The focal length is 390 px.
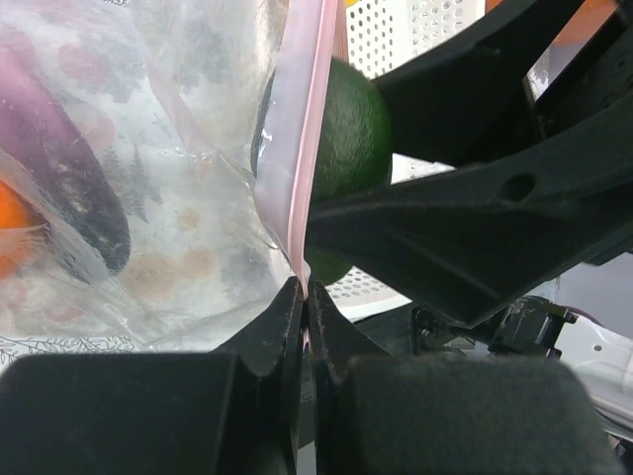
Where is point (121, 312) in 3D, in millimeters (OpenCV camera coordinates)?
(-149, 56, 306)

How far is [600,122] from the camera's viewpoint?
3.57 inches

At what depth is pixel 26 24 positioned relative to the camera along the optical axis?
0.831 feet

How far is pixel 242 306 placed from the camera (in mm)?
361

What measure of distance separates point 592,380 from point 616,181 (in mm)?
407

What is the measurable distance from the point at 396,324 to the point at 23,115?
1.388 feet

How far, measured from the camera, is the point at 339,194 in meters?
0.14

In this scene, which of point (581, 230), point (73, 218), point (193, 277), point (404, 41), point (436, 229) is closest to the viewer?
point (581, 230)

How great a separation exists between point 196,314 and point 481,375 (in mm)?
331

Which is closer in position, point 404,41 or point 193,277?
point 193,277

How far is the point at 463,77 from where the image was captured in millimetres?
155

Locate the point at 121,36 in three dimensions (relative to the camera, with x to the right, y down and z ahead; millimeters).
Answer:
(-138, -151, 282)

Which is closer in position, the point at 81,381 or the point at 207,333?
the point at 81,381

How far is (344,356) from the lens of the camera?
0.251ft

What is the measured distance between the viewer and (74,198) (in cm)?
27.7

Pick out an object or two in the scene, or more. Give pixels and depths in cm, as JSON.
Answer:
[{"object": "purple eggplant", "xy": [69, 178], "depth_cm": 27.4}]

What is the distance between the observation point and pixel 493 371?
0.107 feet

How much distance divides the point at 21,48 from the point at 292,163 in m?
0.24
